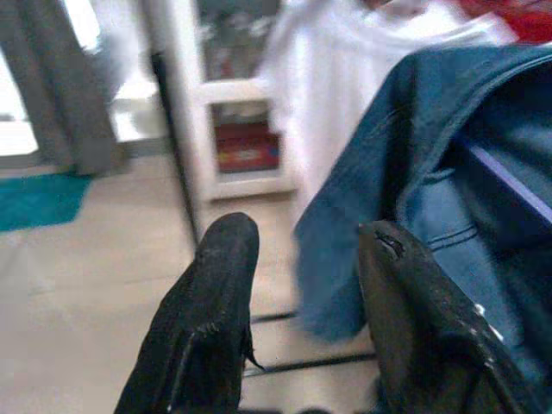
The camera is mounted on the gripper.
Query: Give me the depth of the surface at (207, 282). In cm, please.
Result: ~6.8 cm
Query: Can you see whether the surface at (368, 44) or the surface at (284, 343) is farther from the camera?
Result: The surface at (284, 343)
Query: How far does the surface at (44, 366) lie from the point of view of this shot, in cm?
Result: ~83.8 cm
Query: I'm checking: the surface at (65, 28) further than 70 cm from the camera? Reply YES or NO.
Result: YES
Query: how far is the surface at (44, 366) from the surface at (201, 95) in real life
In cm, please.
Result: ~79.3 cm
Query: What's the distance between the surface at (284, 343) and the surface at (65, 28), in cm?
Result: ~110.2 cm
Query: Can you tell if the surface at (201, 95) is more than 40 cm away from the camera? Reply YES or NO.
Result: YES
